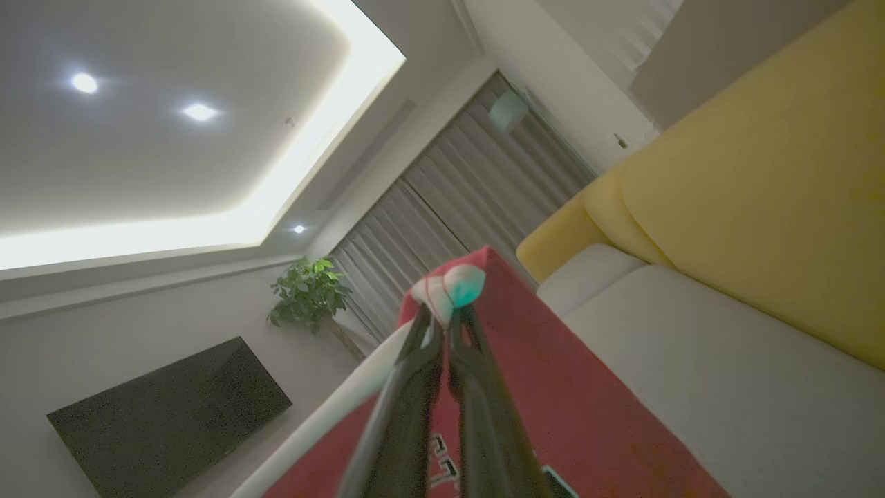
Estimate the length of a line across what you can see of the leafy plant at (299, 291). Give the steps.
True span ≈ 67.1 cm
Edge pixels: (271, 287), (344, 298)
Span in the image = √((344 - 271)² + (298 - 287)²) = 74 px
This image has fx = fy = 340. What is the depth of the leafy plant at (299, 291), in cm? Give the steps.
Distance from the camera = focal length × true span / span in the image = 340 × 67.1 / 74 = 308.3 cm
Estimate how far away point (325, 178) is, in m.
3.110
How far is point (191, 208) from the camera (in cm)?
235.6
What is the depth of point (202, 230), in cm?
257.6
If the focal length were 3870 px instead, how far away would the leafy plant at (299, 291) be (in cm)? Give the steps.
Distance from the camera = focal length × true span / span in the image = 3870 × 67.1 / 74 = 3509.1 cm
